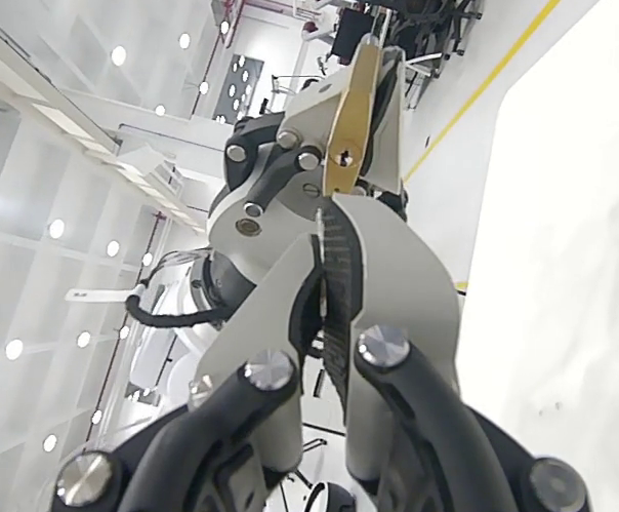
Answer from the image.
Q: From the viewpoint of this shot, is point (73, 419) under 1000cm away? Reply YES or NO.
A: YES.
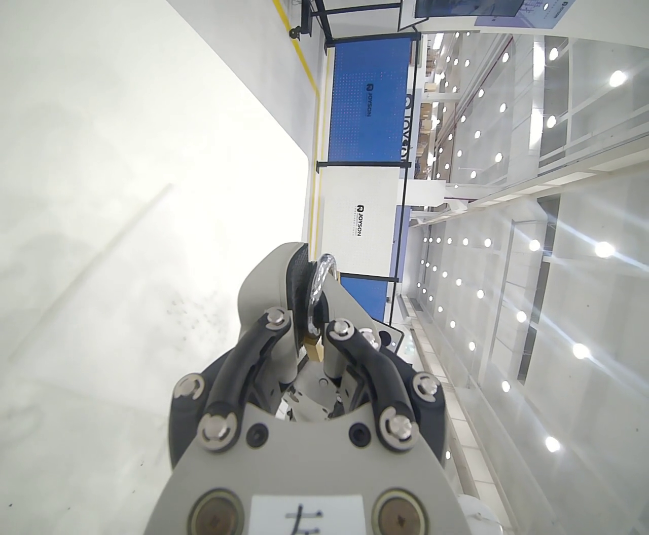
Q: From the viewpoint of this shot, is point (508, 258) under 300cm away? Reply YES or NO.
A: NO.
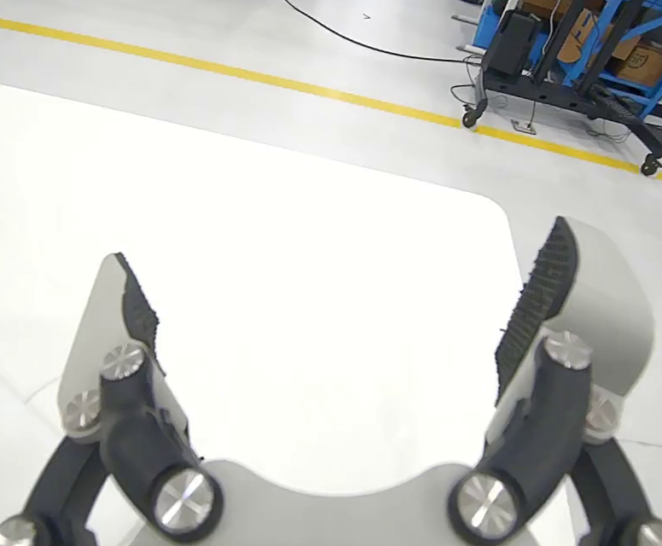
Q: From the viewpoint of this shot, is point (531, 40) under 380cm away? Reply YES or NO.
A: YES.
